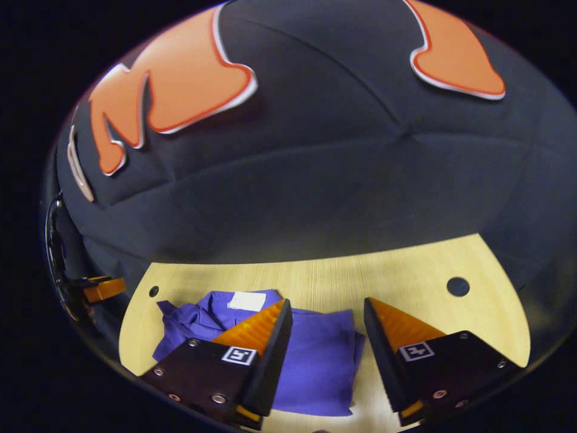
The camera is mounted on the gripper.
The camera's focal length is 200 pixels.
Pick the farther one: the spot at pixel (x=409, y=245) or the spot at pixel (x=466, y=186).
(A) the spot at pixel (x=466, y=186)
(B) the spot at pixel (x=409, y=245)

B

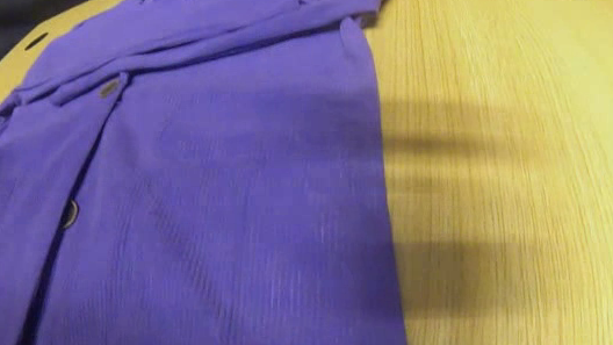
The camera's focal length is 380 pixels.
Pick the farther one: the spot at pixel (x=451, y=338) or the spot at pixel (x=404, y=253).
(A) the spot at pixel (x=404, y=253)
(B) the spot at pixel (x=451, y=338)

A

